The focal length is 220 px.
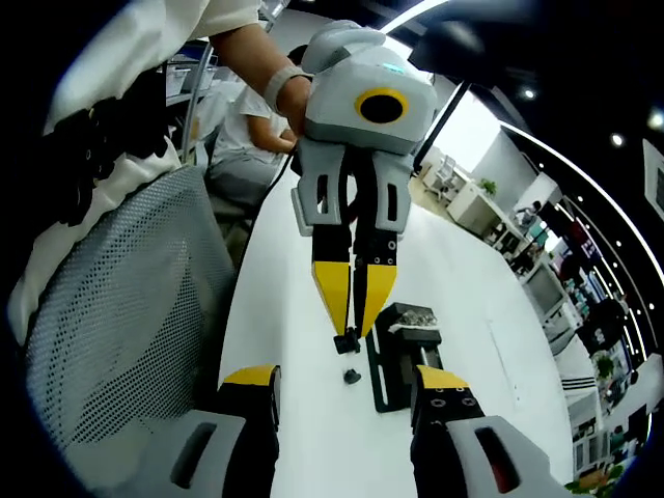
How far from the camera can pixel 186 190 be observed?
0.168m

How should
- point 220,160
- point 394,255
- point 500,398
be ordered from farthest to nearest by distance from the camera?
point 220,160 > point 500,398 > point 394,255

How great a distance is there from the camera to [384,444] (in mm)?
196

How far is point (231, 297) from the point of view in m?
0.275

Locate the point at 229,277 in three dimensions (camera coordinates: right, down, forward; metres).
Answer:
(-0.151, 0.020, 0.271)

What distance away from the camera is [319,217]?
0.126 meters

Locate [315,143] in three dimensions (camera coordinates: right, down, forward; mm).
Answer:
(-16, -77, 127)

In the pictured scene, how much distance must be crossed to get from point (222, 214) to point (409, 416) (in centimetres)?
97.2

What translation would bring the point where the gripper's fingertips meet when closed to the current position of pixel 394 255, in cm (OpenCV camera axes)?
(3.0, -6.6, 1.1)

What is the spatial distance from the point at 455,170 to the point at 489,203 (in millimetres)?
1058

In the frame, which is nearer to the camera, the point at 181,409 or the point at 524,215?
the point at 181,409

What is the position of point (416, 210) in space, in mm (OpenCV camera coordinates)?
(271, -190, 743)

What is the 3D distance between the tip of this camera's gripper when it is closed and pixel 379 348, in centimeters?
18.5

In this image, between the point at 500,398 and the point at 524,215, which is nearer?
the point at 500,398

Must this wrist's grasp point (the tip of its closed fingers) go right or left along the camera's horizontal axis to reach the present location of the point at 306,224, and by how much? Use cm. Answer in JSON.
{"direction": "left", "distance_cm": 2.4}

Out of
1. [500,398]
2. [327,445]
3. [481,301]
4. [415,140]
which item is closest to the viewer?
[415,140]

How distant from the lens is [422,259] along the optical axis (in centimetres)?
51.8

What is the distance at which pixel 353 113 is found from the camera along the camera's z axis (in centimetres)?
9.6

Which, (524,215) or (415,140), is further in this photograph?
(524,215)

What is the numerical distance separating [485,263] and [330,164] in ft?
2.804

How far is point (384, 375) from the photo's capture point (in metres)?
0.265

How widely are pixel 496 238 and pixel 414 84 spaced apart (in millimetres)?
4063

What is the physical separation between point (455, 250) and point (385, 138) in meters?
0.660

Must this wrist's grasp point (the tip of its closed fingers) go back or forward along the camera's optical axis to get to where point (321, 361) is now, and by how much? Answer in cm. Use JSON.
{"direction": "forward", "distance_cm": 12.1}

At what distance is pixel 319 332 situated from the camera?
0.273m

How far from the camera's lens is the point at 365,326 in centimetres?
13.1

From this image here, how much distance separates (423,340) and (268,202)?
366 mm
